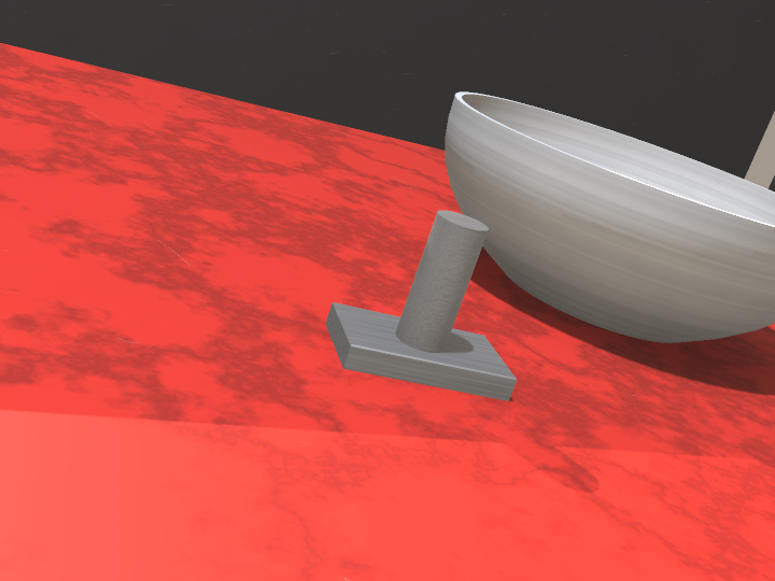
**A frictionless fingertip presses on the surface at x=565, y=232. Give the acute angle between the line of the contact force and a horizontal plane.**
23 degrees

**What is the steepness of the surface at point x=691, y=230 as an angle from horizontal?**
83 degrees

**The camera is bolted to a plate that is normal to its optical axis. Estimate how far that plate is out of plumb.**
18 degrees

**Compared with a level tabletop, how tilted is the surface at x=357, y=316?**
0 degrees

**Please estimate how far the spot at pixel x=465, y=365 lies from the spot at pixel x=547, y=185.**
11.6 centimetres

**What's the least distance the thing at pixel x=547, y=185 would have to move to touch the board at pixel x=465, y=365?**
7.4 centimetres

